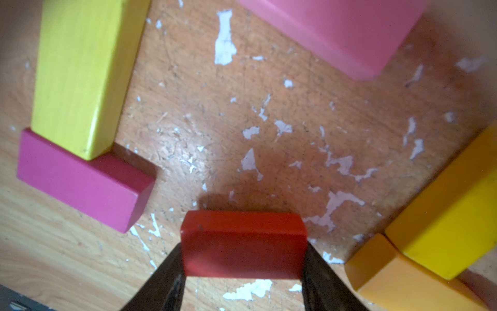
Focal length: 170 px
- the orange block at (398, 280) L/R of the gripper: Right
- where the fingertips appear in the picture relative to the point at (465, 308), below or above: Above
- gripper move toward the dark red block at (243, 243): Left: 1 mm; up: 14 mm; back: 6 mm
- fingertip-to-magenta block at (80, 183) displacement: Left: 81 mm; up: 36 mm; forward: 7 mm
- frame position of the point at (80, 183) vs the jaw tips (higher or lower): Higher
